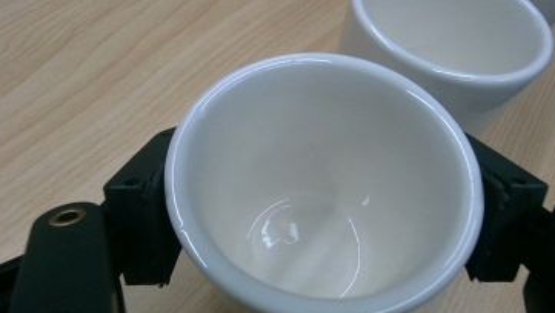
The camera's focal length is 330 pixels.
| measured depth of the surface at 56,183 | 13.7 cm |
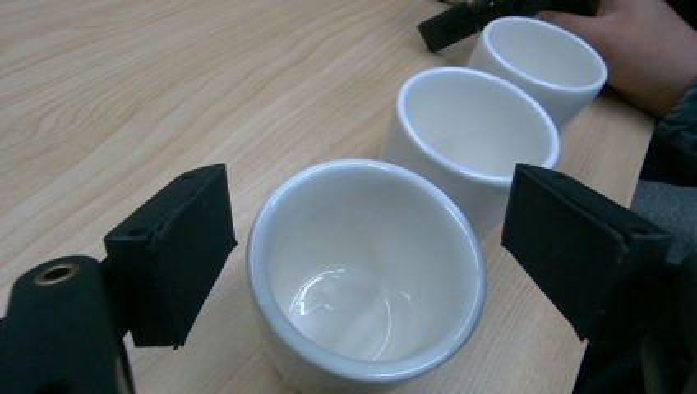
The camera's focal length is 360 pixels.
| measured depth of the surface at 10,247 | 15.0 cm |
